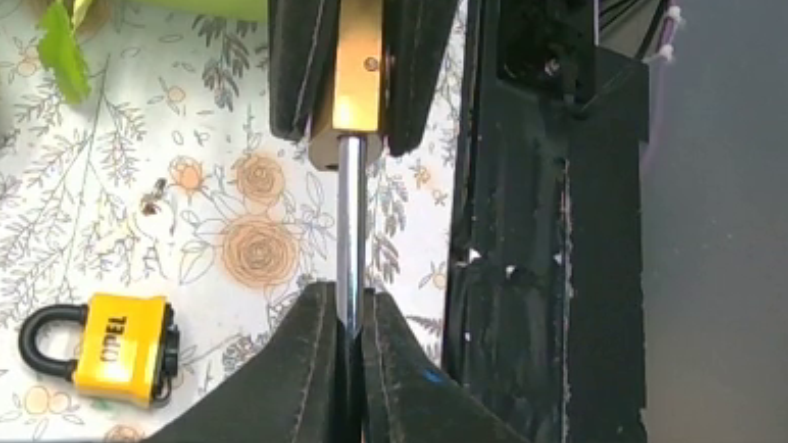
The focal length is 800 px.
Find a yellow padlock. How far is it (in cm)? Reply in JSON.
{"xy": [125, 360], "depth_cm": 35.1}
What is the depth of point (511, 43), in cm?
52.2
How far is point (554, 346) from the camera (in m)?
0.461
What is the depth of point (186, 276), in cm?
40.2
